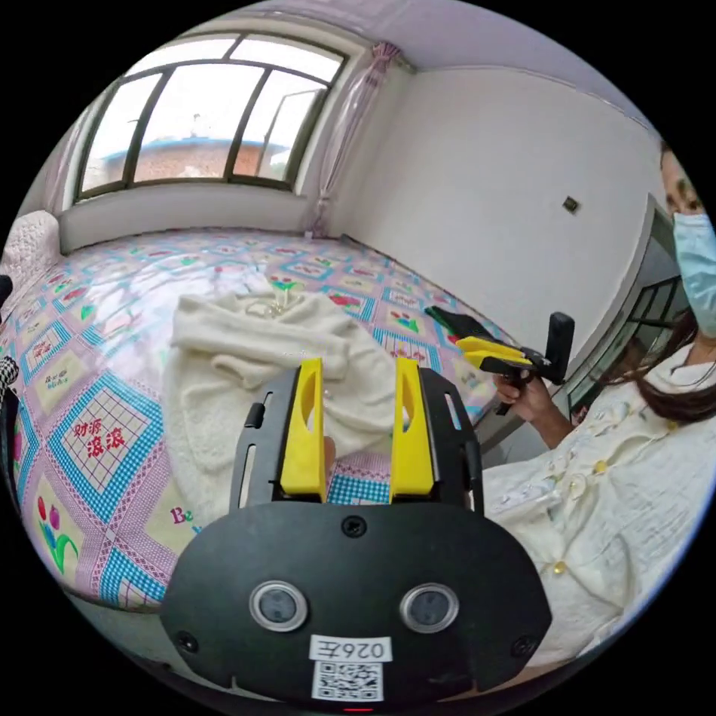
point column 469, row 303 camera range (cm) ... 147
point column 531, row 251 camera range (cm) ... 102
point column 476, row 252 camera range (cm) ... 132
